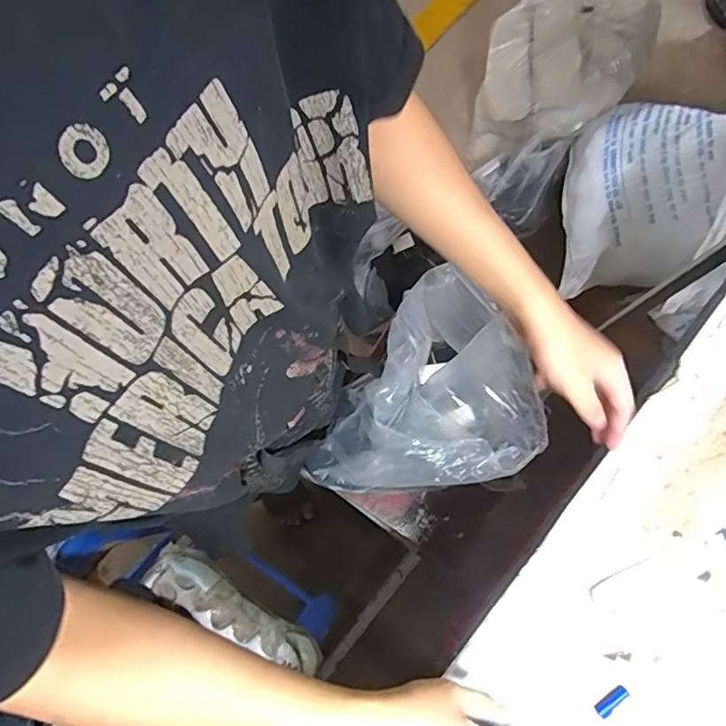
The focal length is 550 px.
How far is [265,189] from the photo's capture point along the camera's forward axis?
296mm

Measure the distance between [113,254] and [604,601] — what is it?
52.7 centimetres

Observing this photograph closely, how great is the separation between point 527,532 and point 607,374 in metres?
0.847

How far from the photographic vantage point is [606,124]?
136.5 centimetres

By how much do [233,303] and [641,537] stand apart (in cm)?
46.6

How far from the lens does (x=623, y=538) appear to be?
547 mm

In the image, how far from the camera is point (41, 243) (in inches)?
8.22

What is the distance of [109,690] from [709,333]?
2.092ft

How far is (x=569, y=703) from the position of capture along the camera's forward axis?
1.686 feet

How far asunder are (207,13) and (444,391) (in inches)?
21.72

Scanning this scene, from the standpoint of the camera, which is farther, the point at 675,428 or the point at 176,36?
the point at 675,428

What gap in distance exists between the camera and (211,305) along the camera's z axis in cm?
30.8

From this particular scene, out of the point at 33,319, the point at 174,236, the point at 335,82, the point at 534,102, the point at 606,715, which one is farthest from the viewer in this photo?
the point at 534,102

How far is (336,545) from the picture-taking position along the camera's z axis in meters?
1.480

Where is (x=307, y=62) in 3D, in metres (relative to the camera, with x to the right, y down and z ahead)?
(-0.031, -0.166, 0.306)

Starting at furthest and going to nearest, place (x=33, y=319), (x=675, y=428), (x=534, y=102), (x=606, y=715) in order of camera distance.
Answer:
(x=534, y=102)
(x=675, y=428)
(x=606, y=715)
(x=33, y=319)

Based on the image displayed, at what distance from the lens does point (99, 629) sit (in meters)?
0.342

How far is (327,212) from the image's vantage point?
0.385 m

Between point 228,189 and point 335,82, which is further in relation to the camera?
point 335,82

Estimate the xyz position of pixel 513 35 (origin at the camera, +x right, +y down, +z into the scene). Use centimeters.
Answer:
(36.9, -80.0, 135.2)

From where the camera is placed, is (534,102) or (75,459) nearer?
(75,459)

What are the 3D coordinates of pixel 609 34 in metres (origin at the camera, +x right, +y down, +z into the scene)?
(0.595, -0.794, 1.335)

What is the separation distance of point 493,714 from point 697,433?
346 millimetres
